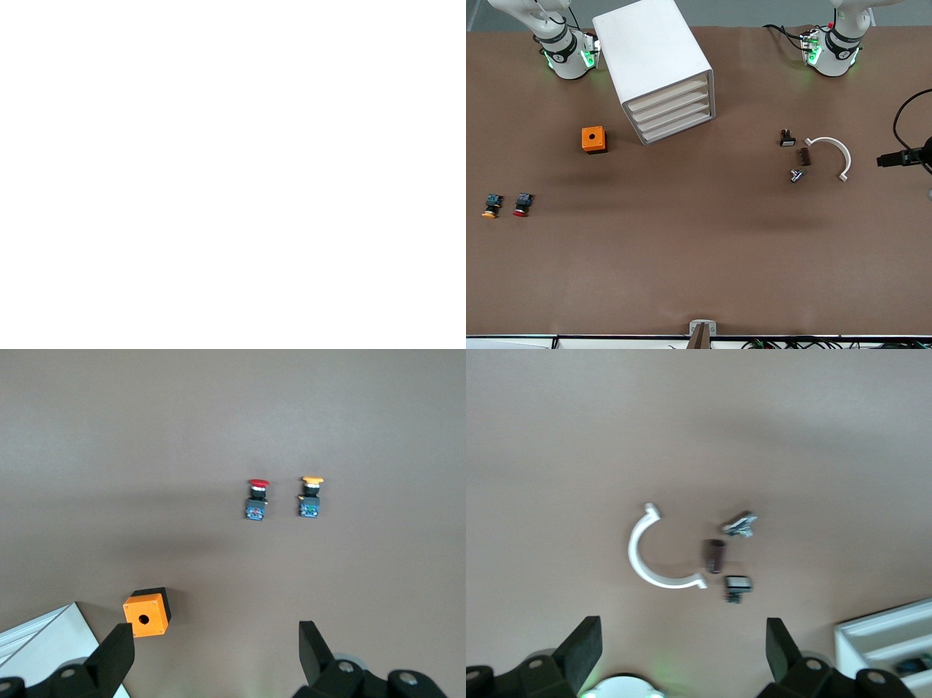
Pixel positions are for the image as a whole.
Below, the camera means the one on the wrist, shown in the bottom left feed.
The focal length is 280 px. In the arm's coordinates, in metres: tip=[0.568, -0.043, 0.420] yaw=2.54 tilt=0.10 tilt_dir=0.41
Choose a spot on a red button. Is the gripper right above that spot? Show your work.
Red button: at (256, 500)
Going straight down, the gripper lands at: (238, 512)
Gap right in the picture: about 0.037 m
Gap up in the picture: about 0.026 m
Picture right, in the arm's axes = (cos(yaw), sin(yaw)) = (cos(2.54), sin(2.54)) = (-0.824, 0.566)
Picture up, in the arm's axes = (-sin(yaw), cos(yaw)) = (-0.566, -0.824)
Move = gap right * picture right + gap up * picture up = 0.037 * (-0.824, 0.566) + 0.026 * (-0.566, -0.824) = (-0.045, 0.000) m
New position = tip + move = (0.568, -0.043) + (-0.045, 0.000) = (0.523, -0.043) m
Distance to move = sqrt((-0.045)^2 + 0.000^2) = 0.045 m
Lined up (within 0.02 m)? 0.045 >= 0.02, so no
